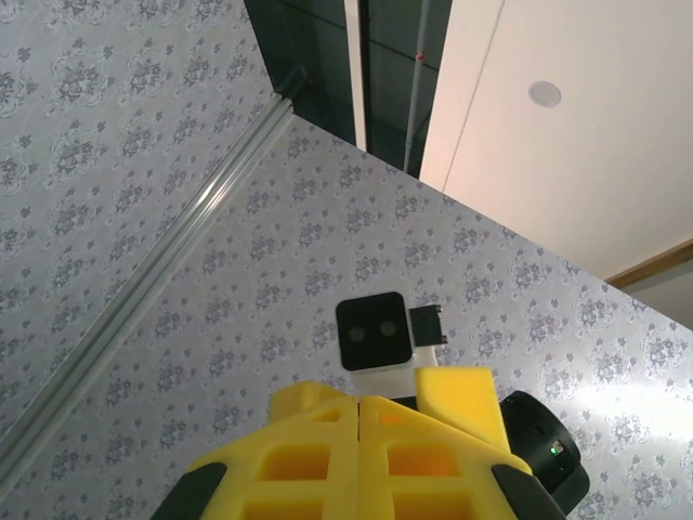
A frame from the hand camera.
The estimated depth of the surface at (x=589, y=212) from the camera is 240.8 centimeters.
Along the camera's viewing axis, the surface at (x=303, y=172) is 77.6 centimeters out.
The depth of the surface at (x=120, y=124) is 53.0 centimeters.
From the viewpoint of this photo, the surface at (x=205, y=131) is 68.0 centimeters away.
